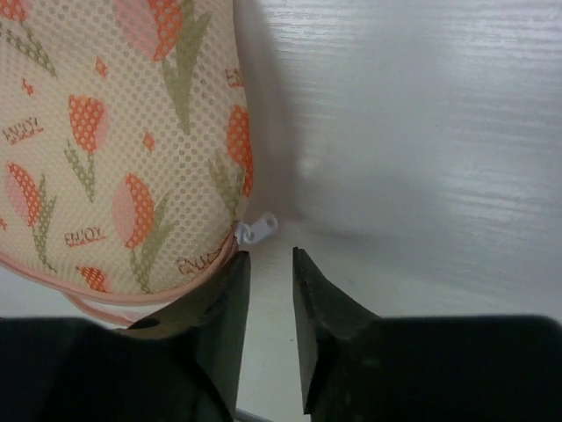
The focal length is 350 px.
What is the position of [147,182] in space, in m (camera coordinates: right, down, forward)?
(-0.052, -0.012, 0.132)

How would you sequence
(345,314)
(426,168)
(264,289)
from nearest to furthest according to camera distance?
(345,314) → (426,168) → (264,289)

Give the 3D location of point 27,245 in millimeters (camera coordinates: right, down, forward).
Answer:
(-118, 15, 159)

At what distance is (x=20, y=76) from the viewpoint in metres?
0.132

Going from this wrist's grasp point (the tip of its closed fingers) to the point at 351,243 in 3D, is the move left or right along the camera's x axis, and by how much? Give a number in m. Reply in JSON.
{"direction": "right", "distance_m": 0.038}

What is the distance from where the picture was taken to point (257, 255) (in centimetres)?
18.6

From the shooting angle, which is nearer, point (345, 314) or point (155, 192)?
point (345, 314)

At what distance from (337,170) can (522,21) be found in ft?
0.269

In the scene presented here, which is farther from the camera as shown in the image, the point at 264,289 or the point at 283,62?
the point at 264,289

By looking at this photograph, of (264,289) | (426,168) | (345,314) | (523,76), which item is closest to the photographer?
(345,314)

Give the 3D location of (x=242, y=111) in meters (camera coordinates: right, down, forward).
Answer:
(-0.014, -0.037, 0.125)

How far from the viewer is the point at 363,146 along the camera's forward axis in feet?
0.482

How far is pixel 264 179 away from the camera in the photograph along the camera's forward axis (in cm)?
16.8

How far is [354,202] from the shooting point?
15.7cm

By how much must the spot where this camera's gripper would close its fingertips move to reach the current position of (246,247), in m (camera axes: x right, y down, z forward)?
(-0.014, -0.001, 0.038)

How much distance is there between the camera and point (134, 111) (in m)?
0.124

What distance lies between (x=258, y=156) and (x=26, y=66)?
97 mm

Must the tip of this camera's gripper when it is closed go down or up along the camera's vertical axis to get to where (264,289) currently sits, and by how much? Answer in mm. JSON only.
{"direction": "down", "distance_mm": 23}

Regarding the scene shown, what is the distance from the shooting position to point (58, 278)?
0.523 feet

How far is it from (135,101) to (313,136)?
0.238 feet

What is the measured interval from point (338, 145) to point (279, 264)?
7.0 cm

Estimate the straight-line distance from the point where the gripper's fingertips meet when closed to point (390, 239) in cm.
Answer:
5.5

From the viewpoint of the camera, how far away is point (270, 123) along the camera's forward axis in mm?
156

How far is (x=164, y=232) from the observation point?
13.6cm

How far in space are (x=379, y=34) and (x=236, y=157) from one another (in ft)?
0.234

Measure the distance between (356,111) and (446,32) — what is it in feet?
0.134

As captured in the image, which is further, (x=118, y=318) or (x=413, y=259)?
(x=118, y=318)
